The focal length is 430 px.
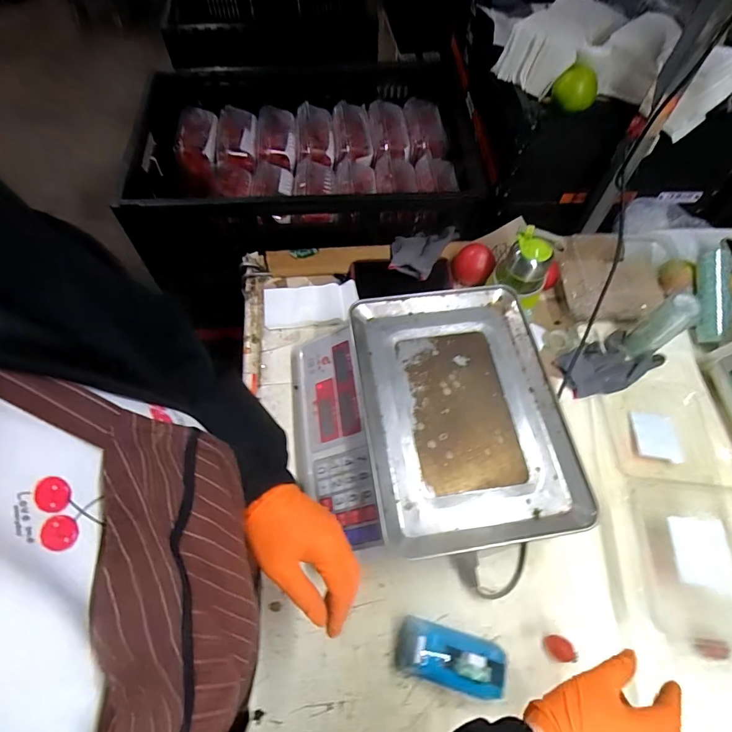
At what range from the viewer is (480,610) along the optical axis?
517mm

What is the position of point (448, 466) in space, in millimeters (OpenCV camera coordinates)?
(96, 117, 499)

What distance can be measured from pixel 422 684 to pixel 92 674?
42.1 centimetres

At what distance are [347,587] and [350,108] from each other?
2.931 feet

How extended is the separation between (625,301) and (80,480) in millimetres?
725

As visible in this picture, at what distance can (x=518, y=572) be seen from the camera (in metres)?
0.54

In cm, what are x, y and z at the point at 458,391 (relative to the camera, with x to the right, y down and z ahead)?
(11.7, 3.2, 54.3)

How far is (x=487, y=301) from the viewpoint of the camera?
1.978ft

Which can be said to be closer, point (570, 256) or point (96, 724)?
point (96, 724)

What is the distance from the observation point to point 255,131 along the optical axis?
90.4cm

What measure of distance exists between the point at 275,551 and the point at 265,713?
0.26 metres

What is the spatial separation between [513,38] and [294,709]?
89.9cm

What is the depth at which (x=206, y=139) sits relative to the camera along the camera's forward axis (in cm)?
88.3

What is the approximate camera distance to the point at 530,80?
641 millimetres

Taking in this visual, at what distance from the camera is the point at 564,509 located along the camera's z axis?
0.48 meters

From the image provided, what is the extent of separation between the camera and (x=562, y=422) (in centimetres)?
52.1

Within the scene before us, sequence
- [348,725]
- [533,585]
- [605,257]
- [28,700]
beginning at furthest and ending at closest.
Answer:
[605,257]
[533,585]
[348,725]
[28,700]

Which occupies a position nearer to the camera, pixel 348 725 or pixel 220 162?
pixel 348 725

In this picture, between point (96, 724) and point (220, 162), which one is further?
point (220, 162)

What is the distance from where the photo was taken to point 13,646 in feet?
0.55

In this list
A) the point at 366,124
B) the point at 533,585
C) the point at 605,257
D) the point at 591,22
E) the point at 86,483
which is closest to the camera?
the point at 86,483

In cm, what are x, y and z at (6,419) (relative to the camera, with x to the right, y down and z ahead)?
(-15.8, 2.3, 18.8)

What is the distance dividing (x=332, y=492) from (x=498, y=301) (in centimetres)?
34.3
